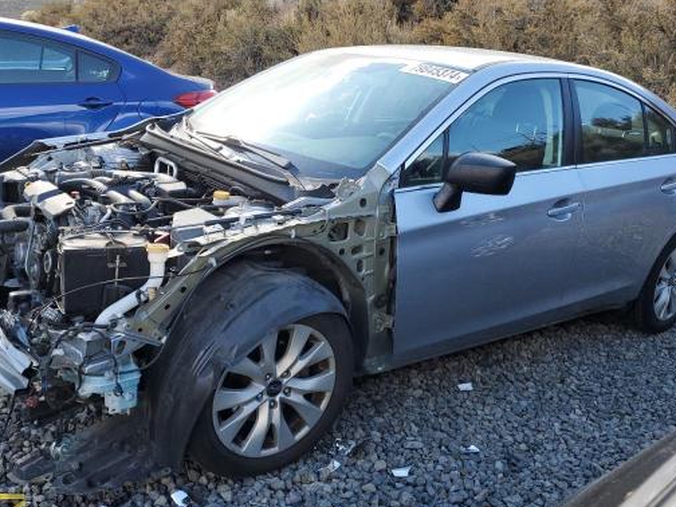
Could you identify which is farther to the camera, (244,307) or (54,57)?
(54,57)

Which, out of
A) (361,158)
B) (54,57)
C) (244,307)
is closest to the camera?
(244,307)

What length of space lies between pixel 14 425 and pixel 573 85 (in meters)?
3.43

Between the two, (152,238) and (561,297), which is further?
(561,297)

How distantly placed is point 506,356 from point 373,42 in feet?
30.3

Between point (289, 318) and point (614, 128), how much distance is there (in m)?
2.54

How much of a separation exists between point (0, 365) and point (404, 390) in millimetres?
2078

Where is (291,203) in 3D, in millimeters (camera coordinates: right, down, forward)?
(-203, -220, 3608)

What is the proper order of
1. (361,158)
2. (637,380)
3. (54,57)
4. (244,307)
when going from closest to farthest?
(244,307), (361,158), (637,380), (54,57)

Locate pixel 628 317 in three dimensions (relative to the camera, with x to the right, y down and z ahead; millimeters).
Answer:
(1893, 415, 5428)

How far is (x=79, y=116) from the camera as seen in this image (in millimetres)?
6729

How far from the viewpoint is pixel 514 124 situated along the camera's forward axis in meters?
4.36

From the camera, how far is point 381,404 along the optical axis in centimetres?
420

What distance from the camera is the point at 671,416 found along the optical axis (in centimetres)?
442

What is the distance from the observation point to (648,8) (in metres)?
12.5

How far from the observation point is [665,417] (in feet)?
14.4

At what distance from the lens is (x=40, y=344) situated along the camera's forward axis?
316 centimetres

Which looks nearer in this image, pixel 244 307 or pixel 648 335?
pixel 244 307

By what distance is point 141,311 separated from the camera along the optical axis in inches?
124

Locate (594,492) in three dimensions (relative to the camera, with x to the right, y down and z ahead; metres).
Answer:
(0.69, 0.64, 2.24)

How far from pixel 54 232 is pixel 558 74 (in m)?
2.81

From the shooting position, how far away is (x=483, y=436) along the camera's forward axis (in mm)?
4023

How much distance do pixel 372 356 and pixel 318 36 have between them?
10.8 meters
